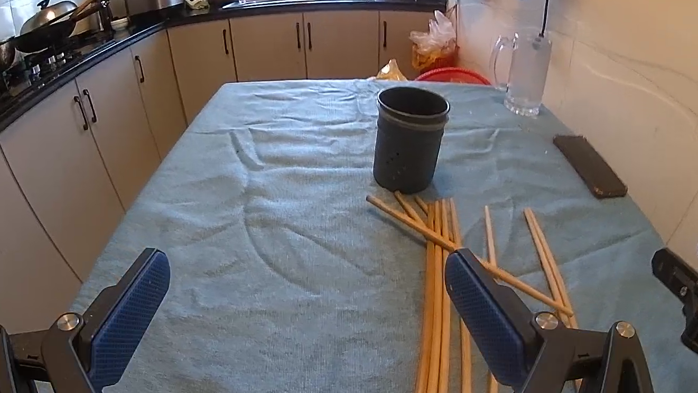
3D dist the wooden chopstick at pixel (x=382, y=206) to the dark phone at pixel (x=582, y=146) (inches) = 16
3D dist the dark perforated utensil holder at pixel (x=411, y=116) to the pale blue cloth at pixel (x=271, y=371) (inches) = 10
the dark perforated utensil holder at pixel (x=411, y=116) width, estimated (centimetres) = 7
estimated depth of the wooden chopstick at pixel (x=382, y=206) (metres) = 0.33
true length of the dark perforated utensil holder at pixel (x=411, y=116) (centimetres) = 13
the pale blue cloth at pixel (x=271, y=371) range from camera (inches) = 8
